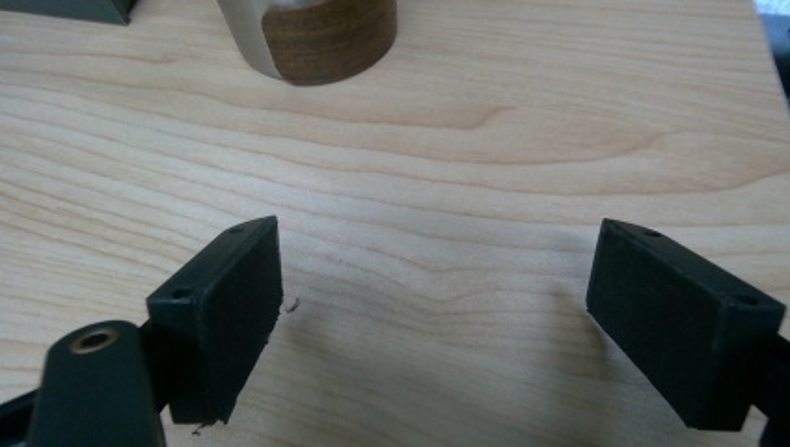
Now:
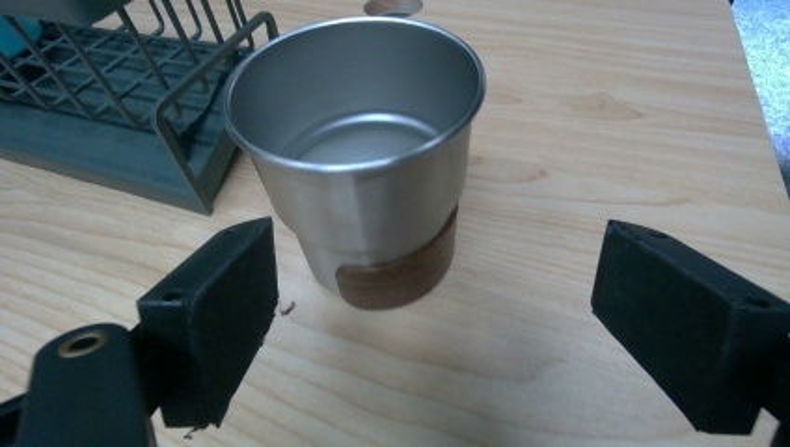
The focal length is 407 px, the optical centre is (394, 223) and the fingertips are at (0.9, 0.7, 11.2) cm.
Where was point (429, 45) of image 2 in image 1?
out of view
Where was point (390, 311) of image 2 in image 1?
[330, 87]
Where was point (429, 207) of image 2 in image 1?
out of view
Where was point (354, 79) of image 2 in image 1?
out of view
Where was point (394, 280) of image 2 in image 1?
[327, 27]
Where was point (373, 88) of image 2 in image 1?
out of view
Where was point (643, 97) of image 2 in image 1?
out of view
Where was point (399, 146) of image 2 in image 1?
out of view
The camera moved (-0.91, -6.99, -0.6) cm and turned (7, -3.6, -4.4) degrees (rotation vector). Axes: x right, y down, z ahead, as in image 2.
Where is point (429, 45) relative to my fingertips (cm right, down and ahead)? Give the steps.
Same point in image 1: out of view, so can't triangulate
Depth ≈ 14.3 cm
Right of the camera = (x - centre x) × depth / focal length = (429 - 394) × 14.3 / 407 = 1.2 cm
Down from the camera = (y - centre y) × depth / focal length = (45 - 223) × 14.3 / 407 = -6.3 cm
From the fingertips = (right, down, depth) - fingertips = (1.2, -6.3, 14.3) - (0.9, 0.7, 11.2) = (0.3, -7.0, 3.1) cm
Would closing now pinch that exact spot? no
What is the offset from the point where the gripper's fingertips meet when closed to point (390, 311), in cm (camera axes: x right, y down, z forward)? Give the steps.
Same point in image 1: (330, 87)
Lens distortion: small
Without the rotation = (330, 87) rotated by (-7, 3.6, 4.4) degrees = (366, 138)
Disparity in y = 138 - 311 = -173 px
Pixels from centre = 138 - 223 = -85 px
Depth = (focal length × move down - pixels from centre × move ahead) / disparity = (407 × (-6.99) - (-85) × (-0.6)) / (-173) = (-2844.93 - 51) / (-173) = -2895.93 / (-173) = 16.7 cm
Right of the camera = (x - centre x) × depth / focal length = (390 - 394) × 16.7 / 407 = -0.2 cm
Down from the camera = (y - centre y) × depth / focal length = (311 - 223) × 16.7 / 407 = 3.6 cm
From the fingertips = (right, down, depth) - fingertips = (-0.2, 3.6, 16.7) - (0.9, 0.7, 11.2) = (-1.1, 2.9, 5.5) cm
Would closing now pinch that exact spot? no
